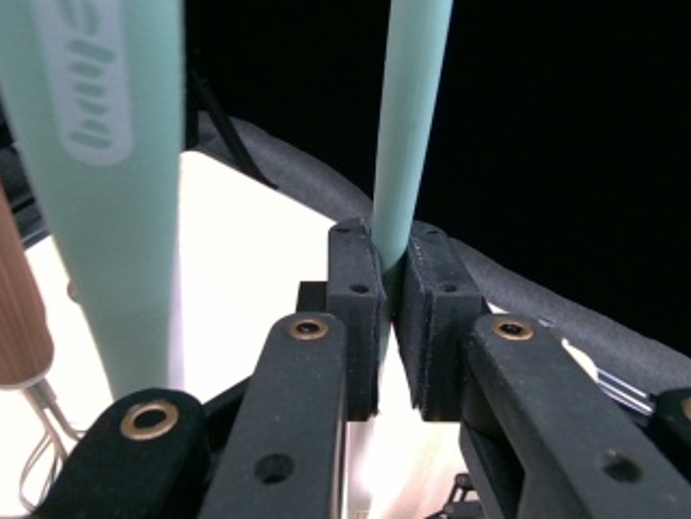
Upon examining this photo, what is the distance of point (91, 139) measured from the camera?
5.3 cm

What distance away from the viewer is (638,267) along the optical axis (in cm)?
126.7

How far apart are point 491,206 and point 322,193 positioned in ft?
1.81

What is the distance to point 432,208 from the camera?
54.62 inches

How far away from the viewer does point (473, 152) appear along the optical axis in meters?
1.22

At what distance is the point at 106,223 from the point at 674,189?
1.33 metres

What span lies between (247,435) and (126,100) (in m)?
0.04

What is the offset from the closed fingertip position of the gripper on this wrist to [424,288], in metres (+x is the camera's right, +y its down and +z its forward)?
(0.003, -0.002, -0.030)

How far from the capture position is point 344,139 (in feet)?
4.66

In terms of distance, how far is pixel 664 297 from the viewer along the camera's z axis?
4.263 feet

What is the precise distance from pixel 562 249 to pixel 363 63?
75.0 centimetres

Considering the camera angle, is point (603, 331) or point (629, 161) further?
point (603, 331)

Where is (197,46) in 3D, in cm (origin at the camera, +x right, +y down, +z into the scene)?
(-43.9, -63.2, 139.4)

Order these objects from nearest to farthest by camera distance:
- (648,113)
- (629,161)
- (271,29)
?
1. (648,113)
2. (629,161)
3. (271,29)

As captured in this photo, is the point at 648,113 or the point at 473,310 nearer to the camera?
the point at 473,310

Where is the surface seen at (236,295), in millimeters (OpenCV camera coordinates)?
(-117, 38, 507)

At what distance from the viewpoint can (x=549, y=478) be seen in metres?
0.05

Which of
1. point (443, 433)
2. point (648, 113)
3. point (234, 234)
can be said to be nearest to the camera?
point (443, 433)

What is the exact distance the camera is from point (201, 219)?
0.57m

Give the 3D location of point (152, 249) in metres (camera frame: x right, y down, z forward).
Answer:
(-0.028, -0.001, 0.069)

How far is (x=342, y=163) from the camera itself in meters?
1.48

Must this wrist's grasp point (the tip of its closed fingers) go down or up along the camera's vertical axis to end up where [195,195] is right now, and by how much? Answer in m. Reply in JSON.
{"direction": "up", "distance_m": 0.089}

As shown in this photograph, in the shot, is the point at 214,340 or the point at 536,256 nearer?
the point at 214,340

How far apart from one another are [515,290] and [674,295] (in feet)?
1.39

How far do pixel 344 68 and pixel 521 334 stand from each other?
131.3cm

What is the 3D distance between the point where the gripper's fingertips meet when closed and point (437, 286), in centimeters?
3.0

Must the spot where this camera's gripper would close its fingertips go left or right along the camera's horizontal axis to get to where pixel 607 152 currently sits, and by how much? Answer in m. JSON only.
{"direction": "right", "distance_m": 0.610}
